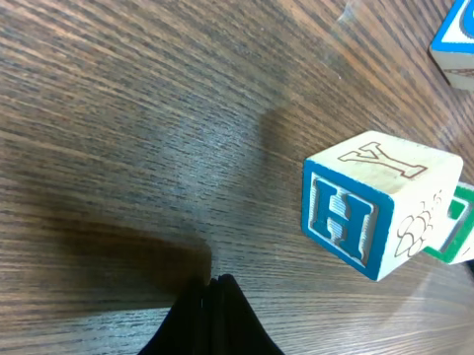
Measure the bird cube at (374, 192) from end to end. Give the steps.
Physical size ≈ 4.2 cm
Edges: (353, 265), (392, 136)
Size in pixels = √((392 − 353)² + (265 − 136)²) = 135 px
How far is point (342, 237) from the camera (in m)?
0.09
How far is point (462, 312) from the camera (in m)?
0.33
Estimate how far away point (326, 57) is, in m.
0.09
